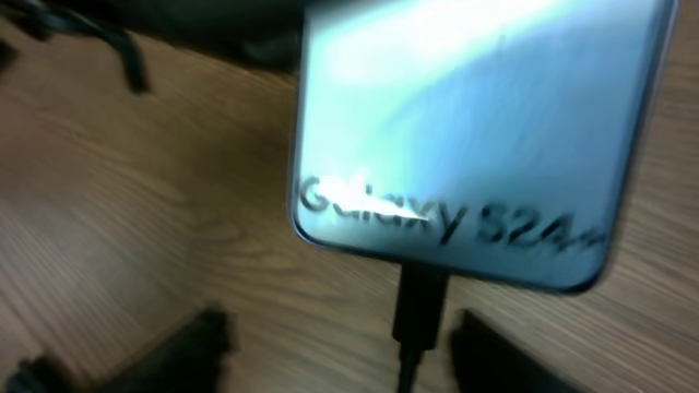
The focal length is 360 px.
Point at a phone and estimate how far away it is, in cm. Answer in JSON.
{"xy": [474, 98], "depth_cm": 7.3}
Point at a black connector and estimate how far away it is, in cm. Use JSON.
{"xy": [426, 296], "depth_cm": 9.6}
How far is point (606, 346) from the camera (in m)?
0.23
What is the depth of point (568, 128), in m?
0.07
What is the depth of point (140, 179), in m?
0.37
